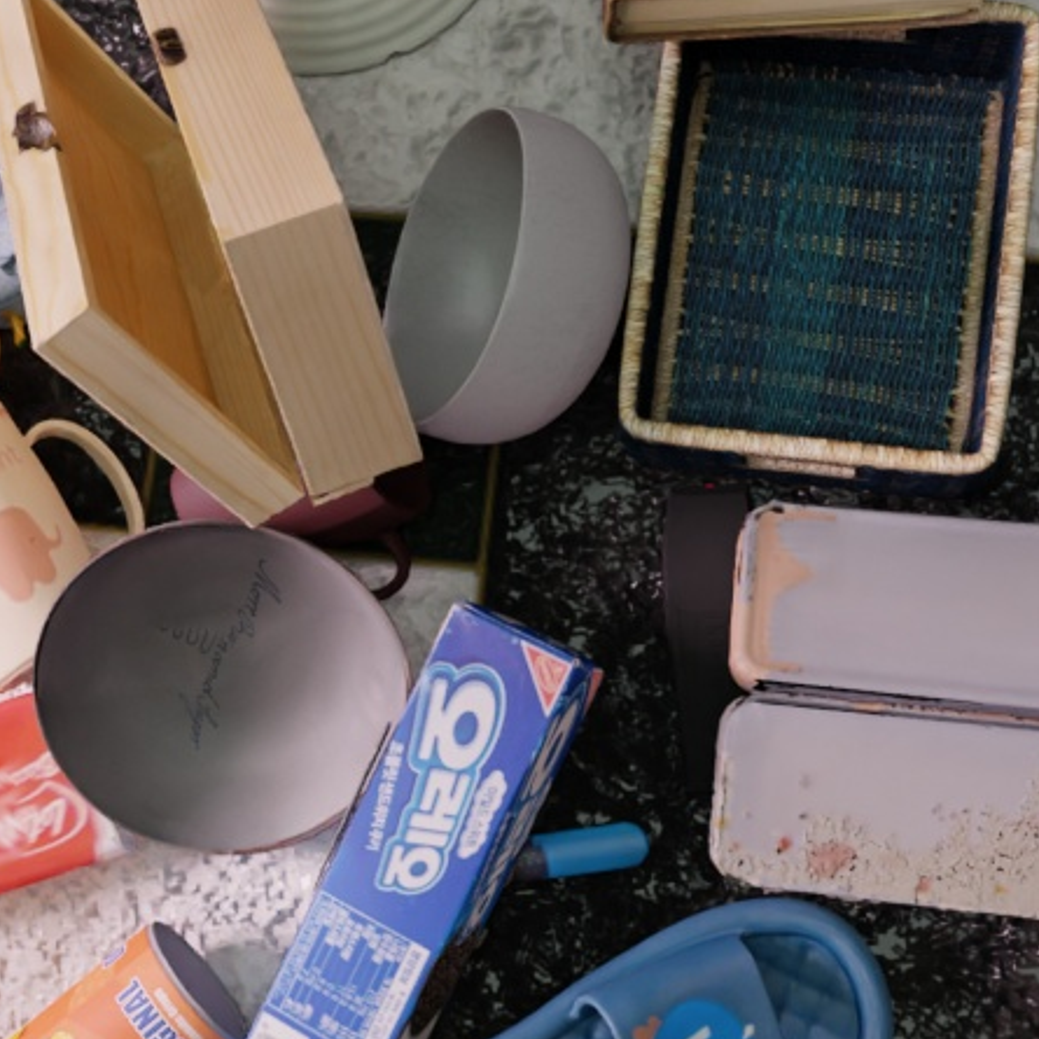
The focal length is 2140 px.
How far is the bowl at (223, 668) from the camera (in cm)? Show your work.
Edge pixels: (32, 680), (412, 680)
Real span ≈ 15.3 cm
Span in the image = 412 - 32 = 380 px
Depth = focal length · real span / span in the image = 2140 · 15.3 / 380 = 86.2 cm
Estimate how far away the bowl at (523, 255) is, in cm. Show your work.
Edge pixels: (506, 108), (506, 443)
Real span ≈ 13.3 cm
Span in the image = 443 - 108 = 335 px
Depth = focal length · real span / span in the image = 2140 · 13.3 / 335 = 85.0 cm
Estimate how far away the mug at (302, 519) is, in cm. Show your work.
Edge pixels: (170, 502), (431, 495)
Real span ≈ 10.7 cm
Span in the image = √((431 - 170)² + (502 - 495)²) = 261 px
Depth = focal length · real span / span in the image = 2140 · 10.7 / 261 = 87.7 cm
